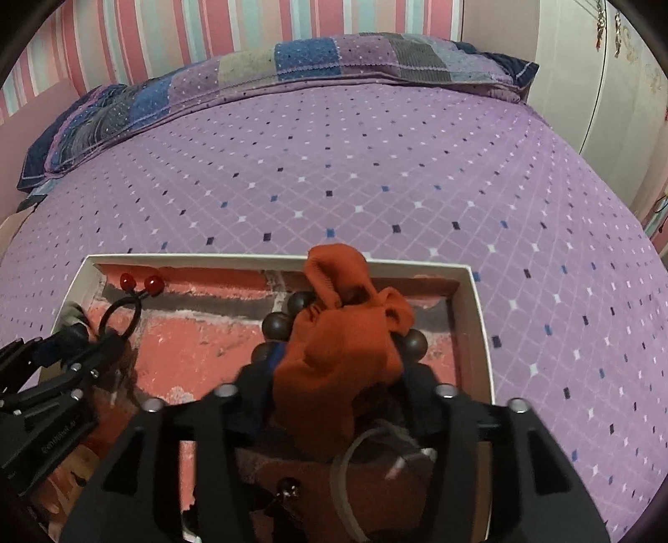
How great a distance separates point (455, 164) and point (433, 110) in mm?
229

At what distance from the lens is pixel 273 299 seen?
16.7 centimetres

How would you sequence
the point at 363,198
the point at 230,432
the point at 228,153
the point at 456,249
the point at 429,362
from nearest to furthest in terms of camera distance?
the point at 230,432 → the point at 429,362 → the point at 456,249 → the point at 363,198 → the point at 228,153

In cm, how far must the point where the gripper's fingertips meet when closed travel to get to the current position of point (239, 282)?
8.3

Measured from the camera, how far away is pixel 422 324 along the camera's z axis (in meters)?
0.151

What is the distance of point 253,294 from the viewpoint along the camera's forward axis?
16.9cm

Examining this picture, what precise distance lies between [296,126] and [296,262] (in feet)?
1.053

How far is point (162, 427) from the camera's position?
0.053 metres

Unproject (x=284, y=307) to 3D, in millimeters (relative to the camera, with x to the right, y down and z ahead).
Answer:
(-33, 21, 163)

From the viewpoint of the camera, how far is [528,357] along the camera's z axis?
0.130 meters

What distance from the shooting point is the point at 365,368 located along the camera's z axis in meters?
0.072

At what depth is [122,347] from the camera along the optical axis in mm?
124

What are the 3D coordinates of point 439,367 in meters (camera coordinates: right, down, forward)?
(0.061, 0.055, 0.135)

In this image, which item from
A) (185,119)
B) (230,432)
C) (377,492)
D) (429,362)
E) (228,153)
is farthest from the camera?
(185,119)

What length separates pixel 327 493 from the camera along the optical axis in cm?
9.7

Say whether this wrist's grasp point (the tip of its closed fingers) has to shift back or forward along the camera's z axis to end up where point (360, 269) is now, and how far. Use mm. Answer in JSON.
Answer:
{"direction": "back", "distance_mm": 20}

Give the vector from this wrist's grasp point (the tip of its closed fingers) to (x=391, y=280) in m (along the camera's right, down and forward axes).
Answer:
(0.032, -0.033, 0.020)

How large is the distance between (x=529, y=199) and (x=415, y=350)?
0.244m

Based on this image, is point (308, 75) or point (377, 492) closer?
point (377, 492)

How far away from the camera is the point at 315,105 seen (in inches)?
17.06

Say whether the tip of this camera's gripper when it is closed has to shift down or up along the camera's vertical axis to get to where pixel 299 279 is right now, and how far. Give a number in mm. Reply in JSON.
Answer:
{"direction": "up", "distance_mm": 33}

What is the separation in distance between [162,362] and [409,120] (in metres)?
0.451

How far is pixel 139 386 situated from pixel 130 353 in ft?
0.097

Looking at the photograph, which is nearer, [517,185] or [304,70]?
[517,185]

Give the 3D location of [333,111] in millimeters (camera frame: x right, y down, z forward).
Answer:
(-3, -292, 397)

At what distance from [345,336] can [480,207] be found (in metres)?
0.215
